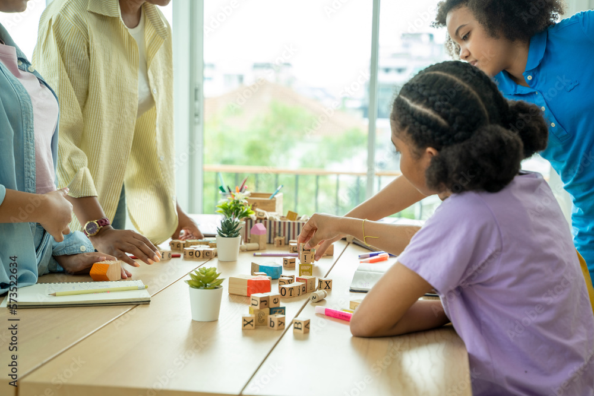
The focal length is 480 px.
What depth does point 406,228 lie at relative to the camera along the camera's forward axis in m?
1.38

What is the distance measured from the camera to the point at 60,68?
154cm

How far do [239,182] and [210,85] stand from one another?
166 cm

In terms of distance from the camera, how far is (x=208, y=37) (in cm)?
350

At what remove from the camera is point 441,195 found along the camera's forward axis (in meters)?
1.01

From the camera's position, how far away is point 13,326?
0.90 metres

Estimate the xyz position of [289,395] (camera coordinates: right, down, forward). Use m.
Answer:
(-0.01, 0.28, 0.67)

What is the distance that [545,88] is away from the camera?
1473mm

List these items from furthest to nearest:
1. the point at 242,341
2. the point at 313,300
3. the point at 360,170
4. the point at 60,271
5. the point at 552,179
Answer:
1. the point at 360,170
2. the point at 552,179
3. the point at 60,271
4. the point at 313,300
5. the point at 242,341

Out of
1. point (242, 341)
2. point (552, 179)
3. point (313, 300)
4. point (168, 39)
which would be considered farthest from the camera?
point (552, 179)

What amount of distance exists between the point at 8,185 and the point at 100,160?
59cm

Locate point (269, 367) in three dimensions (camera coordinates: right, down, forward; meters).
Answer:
(-0.04, 0.27, 0.77)

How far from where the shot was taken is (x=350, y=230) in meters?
1.38

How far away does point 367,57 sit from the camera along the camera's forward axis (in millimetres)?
3322

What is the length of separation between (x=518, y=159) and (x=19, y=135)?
1.10 meters

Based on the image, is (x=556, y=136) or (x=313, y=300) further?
(x=556, y=136)

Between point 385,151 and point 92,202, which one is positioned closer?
point 92,202

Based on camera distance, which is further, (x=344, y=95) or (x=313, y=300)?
(x=344, y=95)

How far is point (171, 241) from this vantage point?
5.89ft

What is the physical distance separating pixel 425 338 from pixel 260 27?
3.15 m

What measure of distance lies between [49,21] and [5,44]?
439 mm

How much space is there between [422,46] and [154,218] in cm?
232

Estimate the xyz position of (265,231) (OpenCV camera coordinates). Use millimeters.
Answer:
(-122, 132, 1872)
